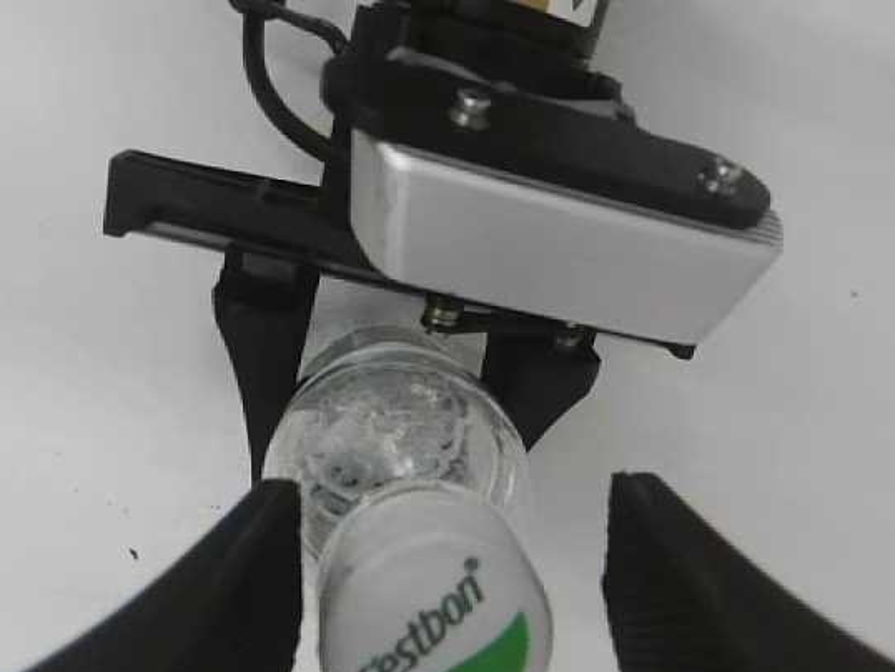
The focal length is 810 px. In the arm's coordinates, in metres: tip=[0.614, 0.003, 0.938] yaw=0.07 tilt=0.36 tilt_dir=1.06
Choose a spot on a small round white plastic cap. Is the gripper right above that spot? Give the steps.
Small round white plastic cap: at (436, 622)
Going straight down, the gripper lands at: (460, 540)
Offset right in the picture ~ -0.006 m
Offset up in the picture ~ -0.008 m
Picture right, in the arm's axes = (cos(yaw), sin(yaw)) = (cos(0.07), sin(0.07)) = (0.998, 0.070)
Picture up, in the arm's axes = (-sin(yaw), cos(yaw)) = (-0.070, 0.998)
Move = offset right * picture right + offset up * picture up = -0.006 * (0.998, 0.070) + (-0.008) * (-0.070, 0.998) = (-0.005, -0.008) m
Goal = tip + move = (0.614, 0.003) + (-0.005, -0.008) = (0.609, -0.005) m
Distance to move = sqrt((-0.005)**2 + (-0.008)**2) = 0.009 m
Lined up (within 0.02 m)? 0.009 < 0.02, so yes
